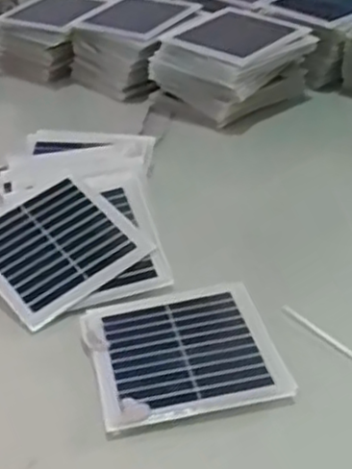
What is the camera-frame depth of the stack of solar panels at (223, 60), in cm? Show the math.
Edges: (163, 91), (311, 29)
Actual size across the view ≈ 14.3 cm
Size in the image = √((311 − 163)² + (91 − 29)²) = 160 px
Focal length ≈ 740 px
Distance from the camera = focal length × actual size / size in the image = 740 × 14.3 / 160 = 66.1 cm
